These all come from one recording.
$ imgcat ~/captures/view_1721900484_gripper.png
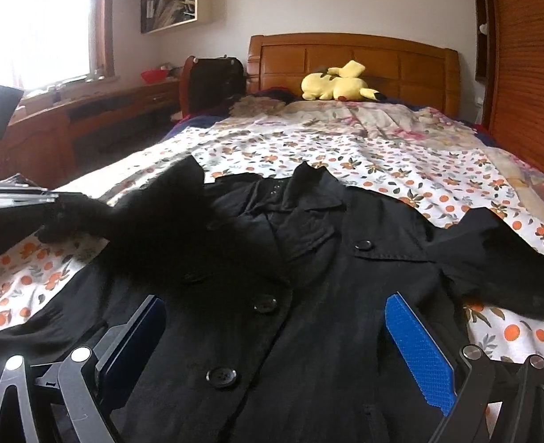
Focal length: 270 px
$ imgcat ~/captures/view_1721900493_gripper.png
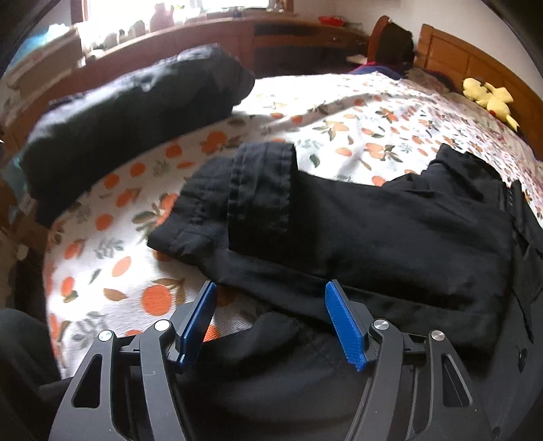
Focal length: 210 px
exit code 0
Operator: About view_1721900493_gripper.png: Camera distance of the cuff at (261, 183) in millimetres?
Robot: Close to 129 millimeters.
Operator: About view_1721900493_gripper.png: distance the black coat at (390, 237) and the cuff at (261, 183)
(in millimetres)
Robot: My estimate is 99 millimeters.
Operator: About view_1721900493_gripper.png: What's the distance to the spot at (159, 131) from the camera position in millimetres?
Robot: Approximately 221 millimeters.
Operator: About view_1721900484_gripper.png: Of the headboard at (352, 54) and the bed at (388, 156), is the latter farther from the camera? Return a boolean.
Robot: False
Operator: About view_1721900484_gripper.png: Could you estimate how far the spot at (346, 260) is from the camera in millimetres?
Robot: 334 millimeters, roughly.
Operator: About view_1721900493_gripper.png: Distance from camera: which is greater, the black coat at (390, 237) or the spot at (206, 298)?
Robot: Farther: the black coat at (390, 237)
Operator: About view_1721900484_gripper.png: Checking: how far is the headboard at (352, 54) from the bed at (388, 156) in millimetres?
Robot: Best guess: 1209 millimeters.
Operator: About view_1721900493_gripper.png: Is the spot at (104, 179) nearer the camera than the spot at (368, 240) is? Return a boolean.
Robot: False
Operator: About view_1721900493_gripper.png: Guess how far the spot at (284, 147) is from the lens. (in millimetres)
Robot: It's 142 millimeters away.
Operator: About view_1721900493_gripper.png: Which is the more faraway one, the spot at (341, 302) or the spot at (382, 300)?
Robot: The spot at (382, 300) is further away.
